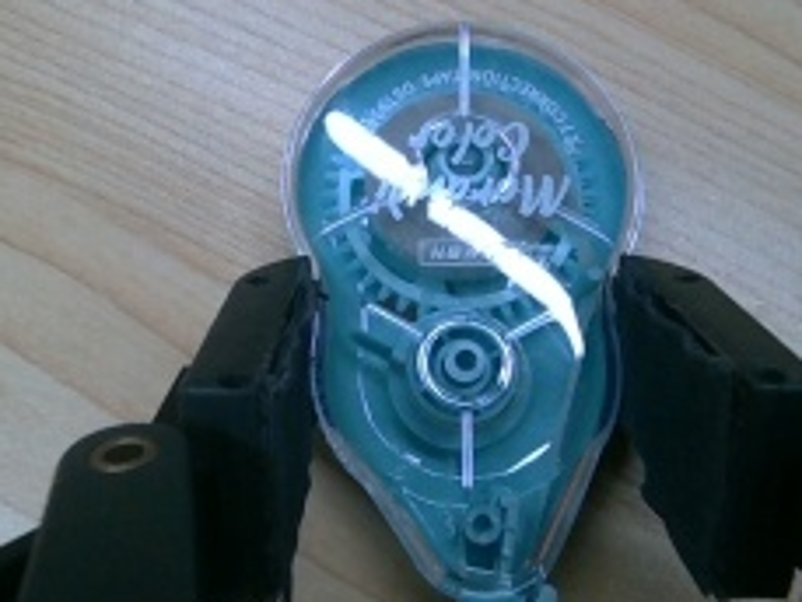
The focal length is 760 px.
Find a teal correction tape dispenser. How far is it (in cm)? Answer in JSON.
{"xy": [464, 197], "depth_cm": 9.2}
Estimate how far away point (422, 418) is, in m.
0.085
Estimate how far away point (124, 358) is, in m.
0.116
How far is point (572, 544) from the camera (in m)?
0.107
